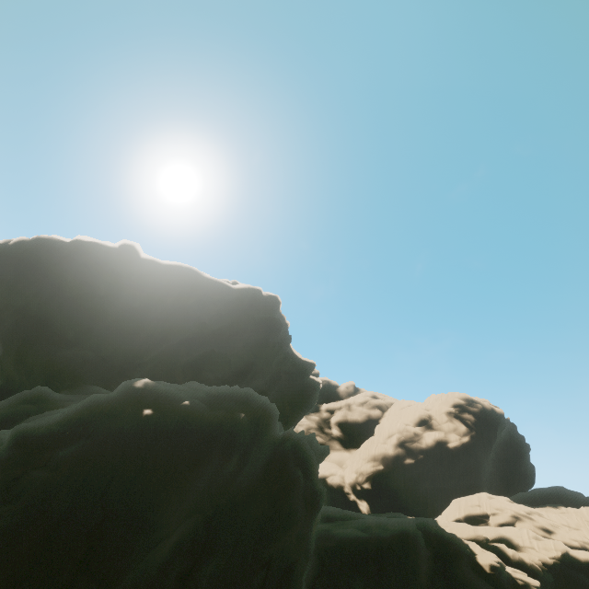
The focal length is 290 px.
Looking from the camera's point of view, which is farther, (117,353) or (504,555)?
(117,353)

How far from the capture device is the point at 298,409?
5062 centimetres

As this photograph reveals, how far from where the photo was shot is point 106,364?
93.2 feet

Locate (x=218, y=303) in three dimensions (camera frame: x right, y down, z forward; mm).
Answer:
(-9338, 1075, 36219)

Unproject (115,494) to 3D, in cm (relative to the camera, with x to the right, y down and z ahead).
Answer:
(-616, 689, 1014)

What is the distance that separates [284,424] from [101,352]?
28846mm

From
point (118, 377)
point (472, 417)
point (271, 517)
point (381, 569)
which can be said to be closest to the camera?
point (271, 517)

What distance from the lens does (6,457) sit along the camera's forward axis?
10.0 m

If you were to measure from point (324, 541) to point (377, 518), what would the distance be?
4950 millimetres

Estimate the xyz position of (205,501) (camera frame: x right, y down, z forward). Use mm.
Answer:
(-3937, 9159, 13055)

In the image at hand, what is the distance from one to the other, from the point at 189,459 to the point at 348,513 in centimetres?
1574

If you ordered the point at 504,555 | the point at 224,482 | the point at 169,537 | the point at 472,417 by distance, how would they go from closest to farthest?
the point at 169,537 → the point at 224,482 → the point at 504,555 → the point at 472,417

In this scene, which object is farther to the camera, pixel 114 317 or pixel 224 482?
pixel 114 317

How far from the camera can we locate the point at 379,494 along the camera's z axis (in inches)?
2554

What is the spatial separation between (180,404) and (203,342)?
61.5 ft

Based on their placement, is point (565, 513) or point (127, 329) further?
point (565, 513)

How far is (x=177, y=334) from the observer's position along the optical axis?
3114 centimetres

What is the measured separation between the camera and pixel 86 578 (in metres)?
9.19

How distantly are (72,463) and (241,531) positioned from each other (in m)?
7.37

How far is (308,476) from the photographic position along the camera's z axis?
55.6 feet

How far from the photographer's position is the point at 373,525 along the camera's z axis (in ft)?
58.6

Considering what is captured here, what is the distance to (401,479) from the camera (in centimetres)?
6644

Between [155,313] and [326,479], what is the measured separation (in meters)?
58.6
